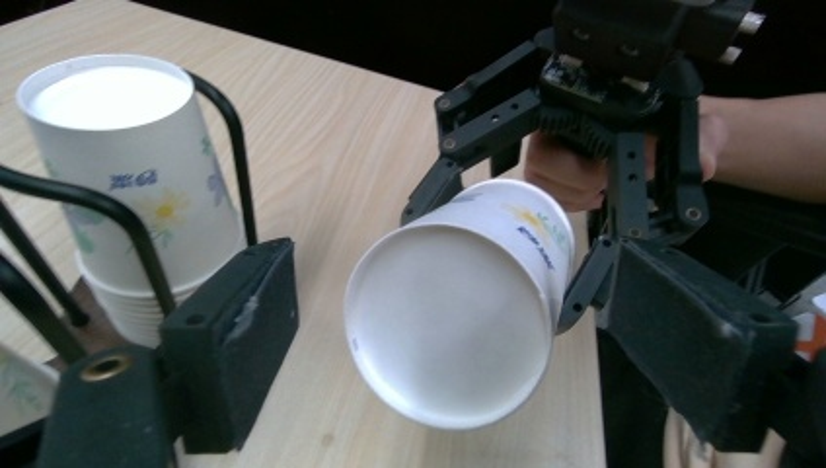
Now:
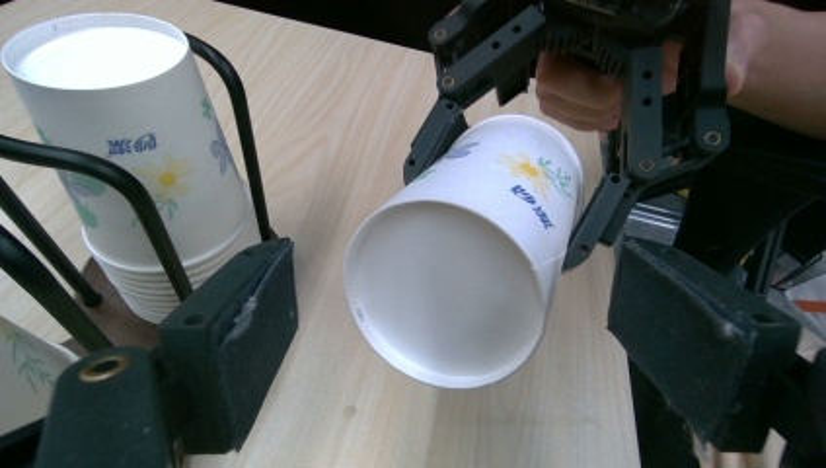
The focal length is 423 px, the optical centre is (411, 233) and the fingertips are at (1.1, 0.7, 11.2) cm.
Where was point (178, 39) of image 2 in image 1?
[183, 81]
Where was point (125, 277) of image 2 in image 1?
[115, 300]
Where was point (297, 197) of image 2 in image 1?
[287, 224]
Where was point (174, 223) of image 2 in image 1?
[167, 251]
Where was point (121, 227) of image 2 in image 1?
[116, 254]
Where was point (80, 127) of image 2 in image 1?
[86, 163]
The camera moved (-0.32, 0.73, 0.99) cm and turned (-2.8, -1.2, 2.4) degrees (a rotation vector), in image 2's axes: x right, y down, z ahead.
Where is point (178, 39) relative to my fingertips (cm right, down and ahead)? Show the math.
Same point in image 1: (183, 81)
Lens distortion: small
Without the rotation = (183, 81) rotated by (2.8, 1.2, -2.4) degrees = (184, 69)
Shift in y = 69 - 39 = 30 px
Pixels from centre = 69 - 233 = -164 px
Depth = (focal length * move down - pixels from centre * move ahead) / shift = (423 * 0.73 - (-164) * 0.99) / 30 = (308.79 - (-162.36)) / 30 = 471.15 / 30 = 15.7 cm
Right of the camera = (x - centre x) * depth / focal length = (178 - 411) * 15.7 / 423 = -8.6 cm
Down from the camera = (y - centre y) * depth / focal length = (39 - 233) * 15.7 / 423 = -7.2 cm
From the fingertips = (right, down, depth) - fingertips = (-8.6, -7.2, 15.7) - (1.1, 0.7, 11.2) = (-9.7, -7.9, 4.5) cm
Between the fingers? no
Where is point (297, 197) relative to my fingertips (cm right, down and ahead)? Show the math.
Same point in image 1: (287, 224)
Lens distortion: small
Without the rotation = (287, 224) rotated by (2.8, 1.2, -2.4) degrees = (296, 208)
Shift in y = 208 - 197 = 11 px
Pixels from centre = 208 - 233 = -25 px
Depth = (focal length * move down - pixels from centre * move ahead) / shift = (423 * 0.73 - (-25) * 0.99) / 11 = (308.79 - (-24.75)) / 11 = 333.54 / 11 = 30.3 cm
Right of the camera = (x - centre x) * depth / focal length = (297 - 411) * 30.3 / 423 = -8.2 cm
Down from the camera = (y - centre y) * depth / focal length = (197 - 233) * 30.3 / 423 = -2.6 cm
From the fingertips = (right, down, depth) - fingertips = (-8.2, -2.6, 30.3) - (1.1, 0.7, 11.2) = (-9.3, -3.3, 19.1) cm
Between the fingers? no
